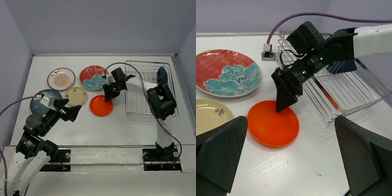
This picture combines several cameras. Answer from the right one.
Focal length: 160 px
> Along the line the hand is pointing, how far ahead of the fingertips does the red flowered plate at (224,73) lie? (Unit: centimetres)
30.5 cm
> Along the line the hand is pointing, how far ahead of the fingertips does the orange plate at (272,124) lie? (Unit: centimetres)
15.2 cm
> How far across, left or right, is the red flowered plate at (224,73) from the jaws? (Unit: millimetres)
left by 226 mm
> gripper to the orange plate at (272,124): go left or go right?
left
